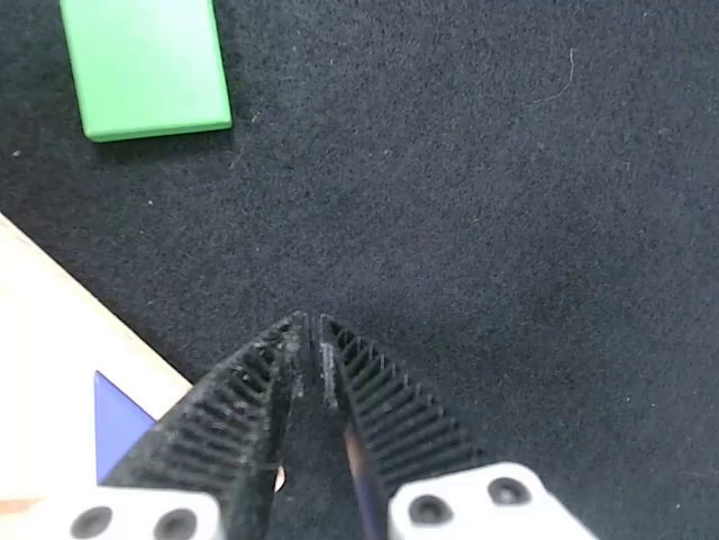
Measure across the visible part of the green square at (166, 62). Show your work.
Actual size ≈ 3.6 cm
Endpoints: (72, 72), (222, 57)
Size in the image = sqrt((222 - 72)^2 + (72 - 57)^2) = 151 px
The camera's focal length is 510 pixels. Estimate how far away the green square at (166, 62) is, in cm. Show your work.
Distance = focal length * actual size / size in the image = 510 * 3.6 / 151 = 12.2 cm
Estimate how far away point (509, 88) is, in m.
0.161
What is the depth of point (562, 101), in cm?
16.5
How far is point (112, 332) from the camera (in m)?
0.133
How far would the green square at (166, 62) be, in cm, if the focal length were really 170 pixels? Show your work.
Distance = focal length * actual size / size in the image = 170 * 3.6 / 151 = 4.1 cm
